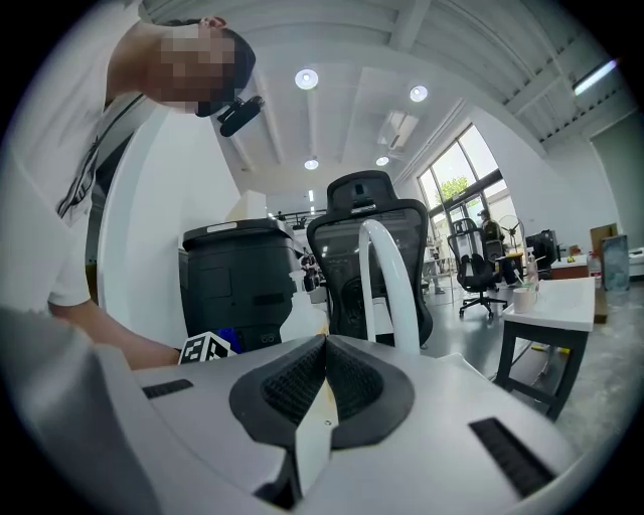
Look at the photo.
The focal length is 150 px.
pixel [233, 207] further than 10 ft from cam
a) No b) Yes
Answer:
a) No
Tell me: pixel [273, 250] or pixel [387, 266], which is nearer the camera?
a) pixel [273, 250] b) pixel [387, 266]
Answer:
b) pixel [387, 266]
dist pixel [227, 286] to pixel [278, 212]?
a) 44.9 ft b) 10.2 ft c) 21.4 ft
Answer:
c) 21.4 ft
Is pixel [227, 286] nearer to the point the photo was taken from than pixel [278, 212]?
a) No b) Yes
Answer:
b) Yes
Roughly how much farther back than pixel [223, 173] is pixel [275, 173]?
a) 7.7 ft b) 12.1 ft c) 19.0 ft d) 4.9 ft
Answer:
b) 12.1 ft
